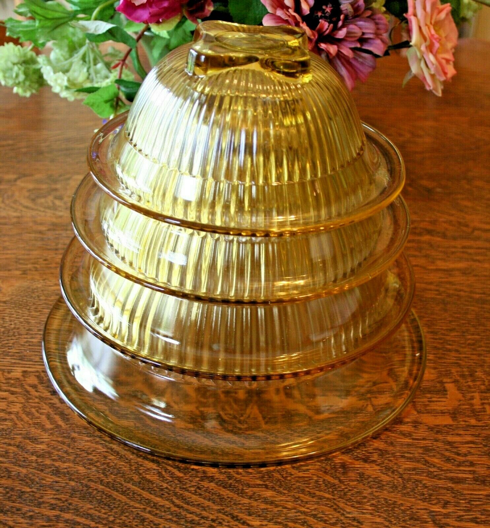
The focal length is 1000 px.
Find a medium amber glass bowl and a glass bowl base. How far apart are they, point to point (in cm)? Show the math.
Medium amber glass bowl: pixel (235, 323), depth: about 72.5 cm
Glass bowl base: pixel (230, 403), depth: about 75.7 cm
Offset in the image plane: about 6.2 cm
Depth offset = 75.7 - 72.5 = 3.2 cm
Total distance = sqrt(offset in the image plane^2 + depth offset^2) = sqrt(6.2^2 + 3.2^2) = 7.0 cm
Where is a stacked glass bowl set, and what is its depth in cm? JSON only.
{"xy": [236, 262], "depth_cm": 71.0}
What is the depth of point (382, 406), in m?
0.76
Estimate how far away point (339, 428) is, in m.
0.74
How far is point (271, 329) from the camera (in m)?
0.73
